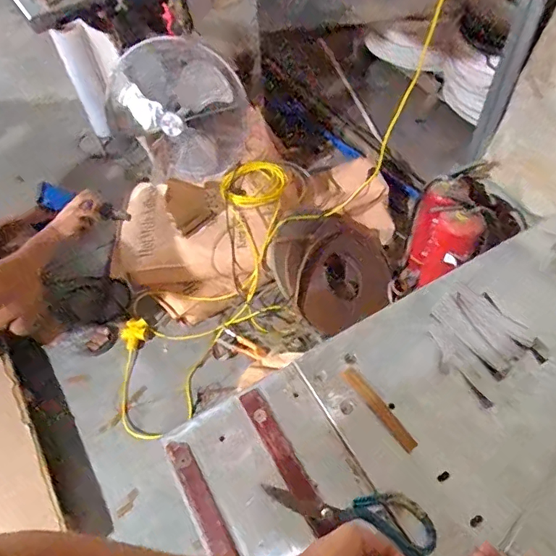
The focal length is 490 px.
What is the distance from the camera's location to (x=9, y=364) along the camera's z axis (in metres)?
1.500

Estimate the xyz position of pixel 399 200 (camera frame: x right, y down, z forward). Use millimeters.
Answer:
(456, -293, 1831)

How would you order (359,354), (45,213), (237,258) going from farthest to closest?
(237,258), (45,213), (359,354)

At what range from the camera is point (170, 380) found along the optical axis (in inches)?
64.17

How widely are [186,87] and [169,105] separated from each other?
88mm

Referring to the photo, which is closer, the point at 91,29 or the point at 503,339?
the point at 503,339

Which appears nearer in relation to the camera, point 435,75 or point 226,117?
point 226,117

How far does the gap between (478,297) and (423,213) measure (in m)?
0.784

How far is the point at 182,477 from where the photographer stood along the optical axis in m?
0.656

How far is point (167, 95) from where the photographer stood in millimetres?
1675

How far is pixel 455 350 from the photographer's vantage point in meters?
0.714

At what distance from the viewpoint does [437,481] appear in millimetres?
628

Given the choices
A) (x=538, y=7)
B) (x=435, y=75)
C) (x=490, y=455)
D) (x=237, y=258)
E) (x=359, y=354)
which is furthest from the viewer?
(x=435, y=75)

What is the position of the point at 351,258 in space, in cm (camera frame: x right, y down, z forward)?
(24.6, -6.7, 163.0)

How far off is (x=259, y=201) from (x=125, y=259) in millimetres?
506

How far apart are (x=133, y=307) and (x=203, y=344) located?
0.920 ft

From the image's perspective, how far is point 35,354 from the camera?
1.560 m

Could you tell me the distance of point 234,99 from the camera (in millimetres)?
1727

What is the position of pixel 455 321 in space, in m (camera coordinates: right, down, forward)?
(0.269, 0.066, 0.736)

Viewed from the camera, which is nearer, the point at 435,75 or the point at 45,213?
the point at 45,213

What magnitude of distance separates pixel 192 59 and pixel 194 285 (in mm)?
749

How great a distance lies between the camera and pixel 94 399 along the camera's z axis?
62.84 inches

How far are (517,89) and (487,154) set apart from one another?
8.61 inches
